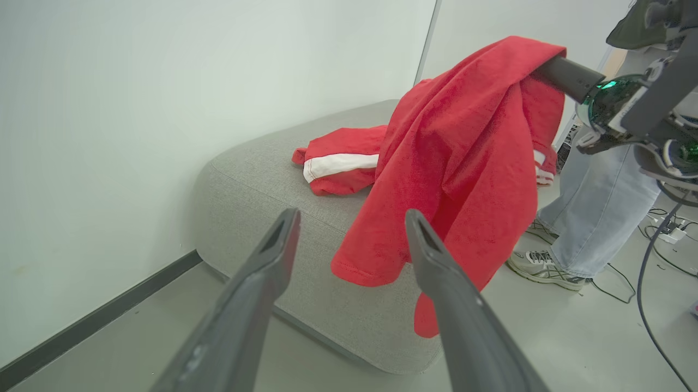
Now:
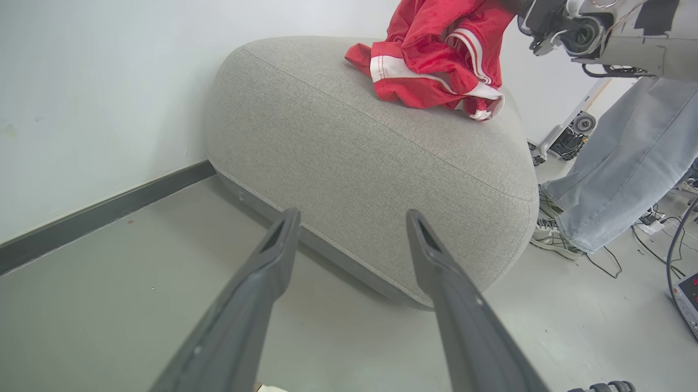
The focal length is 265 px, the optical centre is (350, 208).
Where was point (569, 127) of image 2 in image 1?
[565, 143]
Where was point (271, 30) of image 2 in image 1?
[240, 135]
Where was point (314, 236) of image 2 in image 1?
[286, 311]
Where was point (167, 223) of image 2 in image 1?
[167, 309]
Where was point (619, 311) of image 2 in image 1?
[633, 340]
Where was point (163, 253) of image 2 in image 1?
[163, 338]
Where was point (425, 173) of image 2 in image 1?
hidden
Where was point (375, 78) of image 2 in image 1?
[308, 180]
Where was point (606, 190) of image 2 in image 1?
[589, 217]
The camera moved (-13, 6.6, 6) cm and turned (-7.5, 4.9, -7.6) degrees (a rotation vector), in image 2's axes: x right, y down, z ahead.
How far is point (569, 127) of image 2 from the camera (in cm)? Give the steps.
Same point in image 1: (565, 143)
Lens distortion: too large to triangulate
Depth: about 176.0 cm
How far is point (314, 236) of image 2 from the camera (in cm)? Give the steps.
Same point in image 1: (286, 311)
Lens distortion: small
With the camera's turn undone = (286, 311) rotated by (7.5, -4.9, 7.6) degrees = (254, 264)
Disparity in x = 254 - 314 = -60 px
Pixels from centre = 254 - 350 = -96 px
Depth = (focal length * move right - pixels from centre * move ahead) / disparity = (265 * (-13) - (-96) * 6) / (-60) = (-3445 - (-576)) / (-60) = -2869 / (-60) = 47.8 cm
